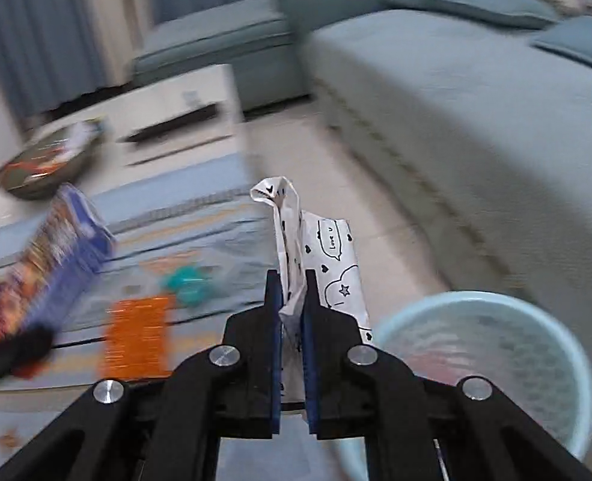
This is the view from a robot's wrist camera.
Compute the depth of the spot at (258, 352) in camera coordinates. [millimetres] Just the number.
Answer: 87
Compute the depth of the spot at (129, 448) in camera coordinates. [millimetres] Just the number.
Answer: 62
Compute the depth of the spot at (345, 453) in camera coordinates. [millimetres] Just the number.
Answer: 301
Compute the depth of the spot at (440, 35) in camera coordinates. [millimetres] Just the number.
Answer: 805
